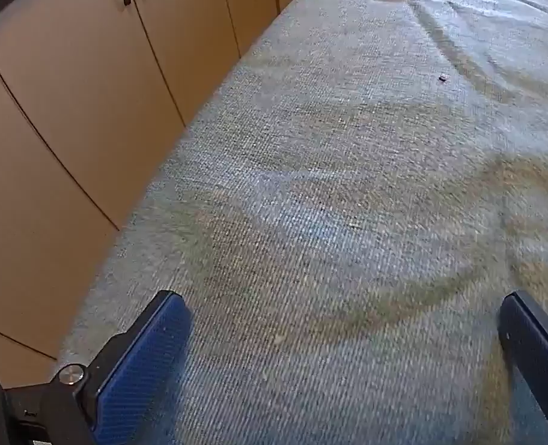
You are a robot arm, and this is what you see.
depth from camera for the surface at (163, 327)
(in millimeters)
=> 99
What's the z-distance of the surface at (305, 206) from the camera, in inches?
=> 5.0
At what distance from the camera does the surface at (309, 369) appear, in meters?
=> 0.099
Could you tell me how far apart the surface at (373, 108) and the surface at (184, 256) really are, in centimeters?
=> 9.8
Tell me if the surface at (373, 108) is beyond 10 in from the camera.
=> No.
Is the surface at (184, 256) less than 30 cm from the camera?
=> Yes.
